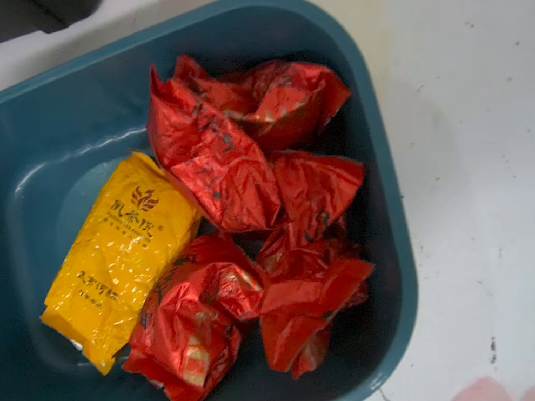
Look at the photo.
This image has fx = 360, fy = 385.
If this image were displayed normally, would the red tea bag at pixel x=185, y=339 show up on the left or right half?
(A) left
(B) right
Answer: A
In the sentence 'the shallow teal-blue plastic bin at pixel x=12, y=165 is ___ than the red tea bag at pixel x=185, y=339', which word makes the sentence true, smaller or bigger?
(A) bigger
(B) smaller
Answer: A
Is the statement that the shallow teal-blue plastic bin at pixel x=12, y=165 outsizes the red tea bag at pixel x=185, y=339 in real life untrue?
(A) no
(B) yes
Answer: A
